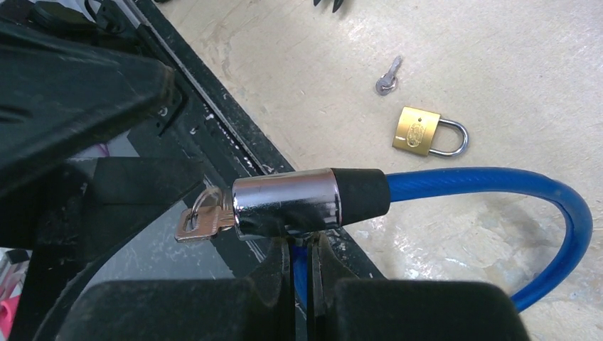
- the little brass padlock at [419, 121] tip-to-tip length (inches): 2.3
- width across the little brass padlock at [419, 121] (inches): 1.3
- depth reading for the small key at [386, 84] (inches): 10.8
